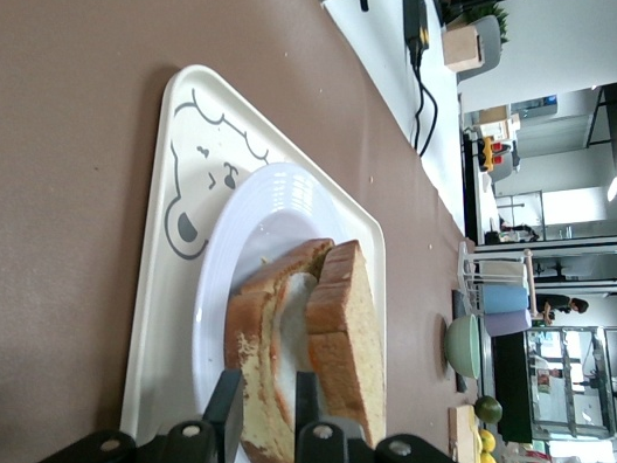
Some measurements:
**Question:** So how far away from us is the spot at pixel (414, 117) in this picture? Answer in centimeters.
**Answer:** About 89.4 centimeters.

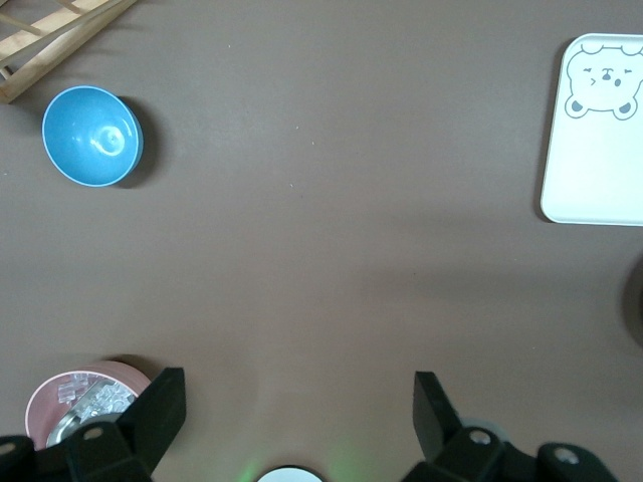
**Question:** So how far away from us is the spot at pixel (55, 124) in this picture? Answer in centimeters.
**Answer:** About 53.7 centimeters.

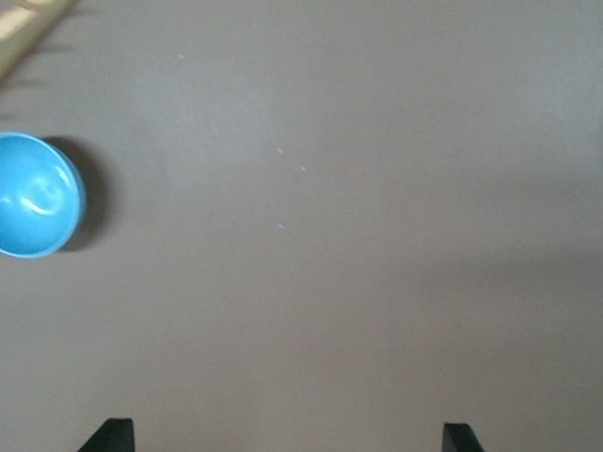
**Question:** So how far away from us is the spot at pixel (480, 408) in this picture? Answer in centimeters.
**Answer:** About 61.3 centimeters.

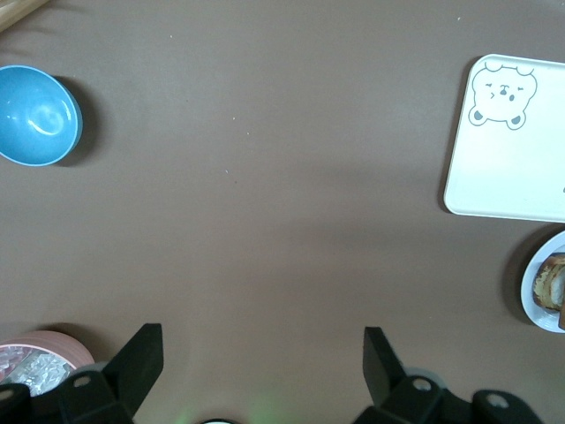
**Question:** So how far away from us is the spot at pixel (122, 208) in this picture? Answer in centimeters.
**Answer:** About 56.8 centimeters.

